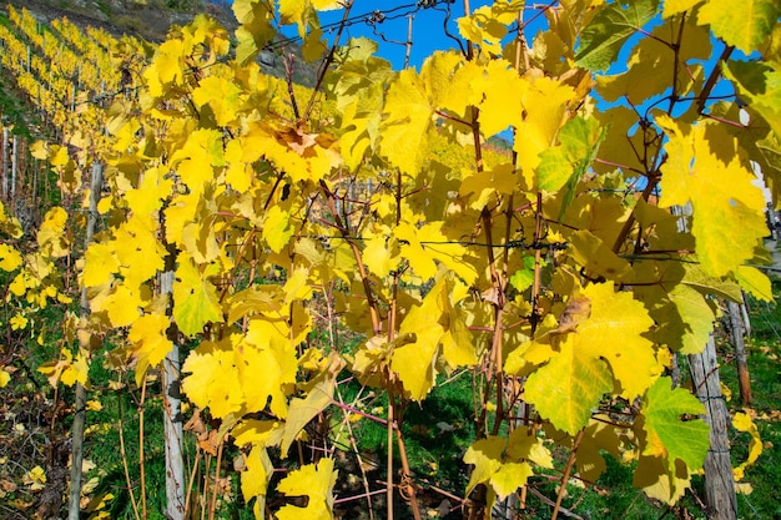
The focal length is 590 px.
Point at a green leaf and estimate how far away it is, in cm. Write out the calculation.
Position in the image: (569, 388)
Opposite edges: (545, 418), (593, 357)
Span in pixels = √((593 - 545)² + (418 - 357)²) = 78 px
Real span ≈ 7.9 cm
Depth = focal length × real span / span in pixels = 590 × 7.9 / 78 = 59.8 cm
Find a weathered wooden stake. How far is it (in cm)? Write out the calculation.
Position in the image: (740, 352)
Opposite edges: (732, 302), (747, 405)
Span in pixels = √((747 - 732)² + (405 - 302)²) = 104 px
Real span ≈ 57.6 cm
Depth = focal length × real span / span in pixels = 590 × 57.6 / 104 = 326.8 cm
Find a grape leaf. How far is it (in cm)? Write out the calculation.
Position in the image: (713, 197)
Opposite edges: (666, 116), (744, 261)
Span in pixels = √((744 - 666)² + (261 - 116)²) = 165 px
Real span ≈ 15.3 cm
Depth = focal length × real span / span in pixels = 590 × 15.3 / 165 = 54.7 cm
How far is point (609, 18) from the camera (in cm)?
60.6
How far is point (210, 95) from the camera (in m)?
0.99
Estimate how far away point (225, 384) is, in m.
0.95
